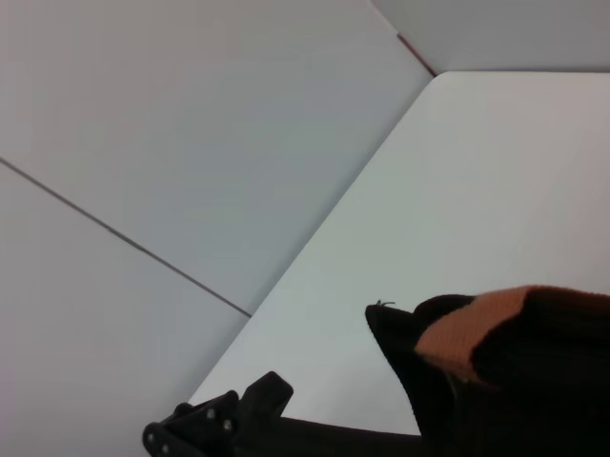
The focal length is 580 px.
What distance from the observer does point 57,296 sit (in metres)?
0.646

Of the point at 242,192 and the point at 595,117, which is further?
the point at 242,192

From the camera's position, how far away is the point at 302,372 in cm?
59.3

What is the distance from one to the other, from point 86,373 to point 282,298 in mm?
245

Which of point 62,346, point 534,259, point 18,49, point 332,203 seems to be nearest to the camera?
point 534,259

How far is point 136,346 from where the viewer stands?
27.50 inches

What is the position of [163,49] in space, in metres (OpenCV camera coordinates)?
(-0.158, -0.194, 0.621)

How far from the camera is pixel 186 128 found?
653 millimetres

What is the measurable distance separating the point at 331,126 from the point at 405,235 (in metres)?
0.199

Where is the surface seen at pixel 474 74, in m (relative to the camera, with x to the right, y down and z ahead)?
(0.192, -0.184, 0.687)

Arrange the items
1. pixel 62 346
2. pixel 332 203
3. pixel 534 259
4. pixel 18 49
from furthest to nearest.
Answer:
pixel 332 203, pixel 62 346, pixel 18 49, pixel 534 259

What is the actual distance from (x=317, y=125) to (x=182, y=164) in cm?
17.4

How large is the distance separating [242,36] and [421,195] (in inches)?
10.54

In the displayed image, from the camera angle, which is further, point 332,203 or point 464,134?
point 332,203

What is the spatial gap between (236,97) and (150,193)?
14.8cm

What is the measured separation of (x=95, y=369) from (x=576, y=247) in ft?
1.766

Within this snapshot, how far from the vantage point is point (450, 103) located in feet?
2.263

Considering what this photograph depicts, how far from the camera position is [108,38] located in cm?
59.8

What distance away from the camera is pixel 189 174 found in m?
0.669

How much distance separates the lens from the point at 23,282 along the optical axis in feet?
2.057

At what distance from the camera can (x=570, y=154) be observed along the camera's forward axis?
0.496 m

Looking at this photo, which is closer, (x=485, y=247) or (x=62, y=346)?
(x=485, y=247)

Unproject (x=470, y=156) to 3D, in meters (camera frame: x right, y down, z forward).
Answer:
(0.164, -0.076, 0.598)
